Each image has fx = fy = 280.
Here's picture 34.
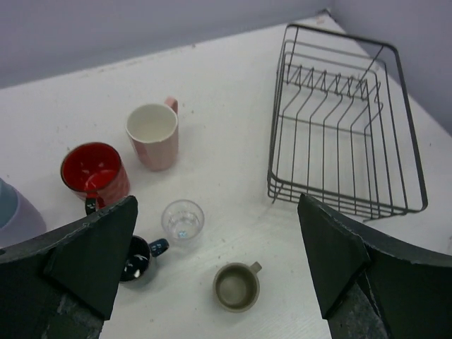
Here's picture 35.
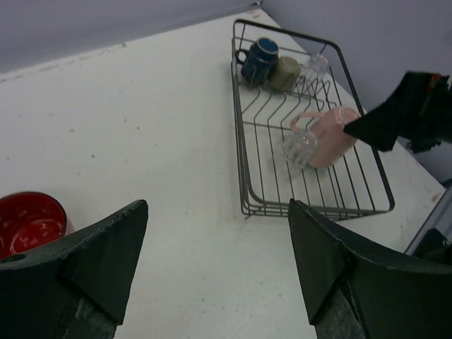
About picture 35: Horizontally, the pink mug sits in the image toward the right.
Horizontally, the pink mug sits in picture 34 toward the left.
